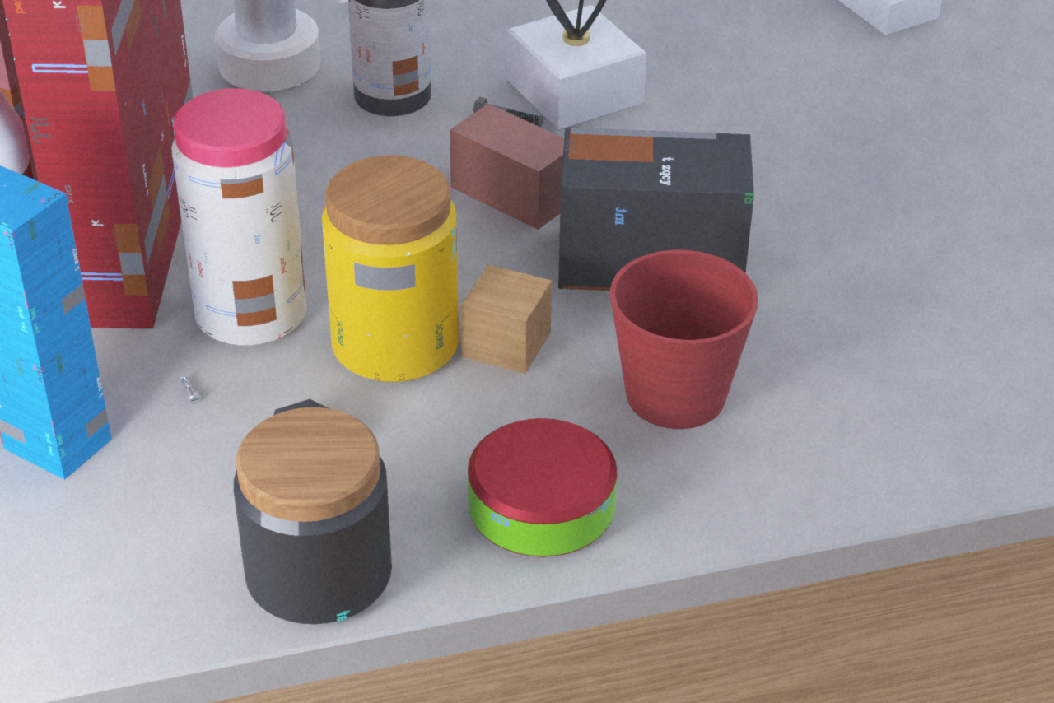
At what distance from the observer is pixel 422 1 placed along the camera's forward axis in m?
1.344

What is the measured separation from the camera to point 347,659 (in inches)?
40.07

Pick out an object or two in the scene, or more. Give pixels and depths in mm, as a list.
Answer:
- bolt (192, 393): 1145 mm
- cube (506, 318): 1150 mm

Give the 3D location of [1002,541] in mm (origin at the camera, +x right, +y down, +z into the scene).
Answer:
(279, 112, 1101)

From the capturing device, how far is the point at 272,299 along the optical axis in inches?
45.91

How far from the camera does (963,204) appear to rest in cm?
131.4

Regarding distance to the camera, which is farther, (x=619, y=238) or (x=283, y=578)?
(x=619, y=238)

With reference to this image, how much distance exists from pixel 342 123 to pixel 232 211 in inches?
11.17

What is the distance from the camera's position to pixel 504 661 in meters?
2.047

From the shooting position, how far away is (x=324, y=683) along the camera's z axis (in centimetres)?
202.1

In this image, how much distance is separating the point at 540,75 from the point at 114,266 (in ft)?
1.206

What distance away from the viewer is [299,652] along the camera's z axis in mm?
1004

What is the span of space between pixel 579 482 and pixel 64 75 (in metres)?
0.377

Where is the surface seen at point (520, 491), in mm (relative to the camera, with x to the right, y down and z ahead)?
(-3, 78, 1045)

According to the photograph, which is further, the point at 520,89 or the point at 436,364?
the point at 520,89

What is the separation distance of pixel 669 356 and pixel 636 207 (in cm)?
14.2

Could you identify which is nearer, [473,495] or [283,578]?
[283,578]

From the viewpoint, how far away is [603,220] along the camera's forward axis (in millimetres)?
1198
